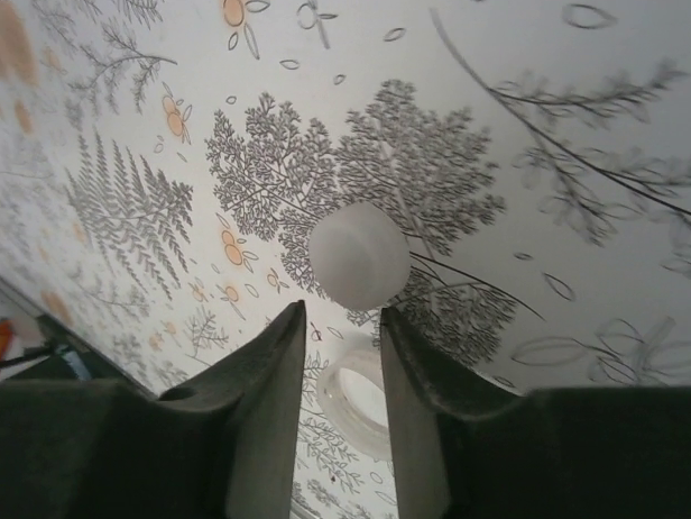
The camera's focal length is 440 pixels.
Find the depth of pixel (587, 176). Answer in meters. 0.095 meters
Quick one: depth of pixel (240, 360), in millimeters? 96 millimeters
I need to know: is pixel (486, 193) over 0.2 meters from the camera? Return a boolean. False
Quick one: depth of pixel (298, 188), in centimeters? 15.3 centimeters
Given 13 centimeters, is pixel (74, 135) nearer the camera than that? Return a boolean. False
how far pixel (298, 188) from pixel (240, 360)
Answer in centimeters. 7.4 centimeters
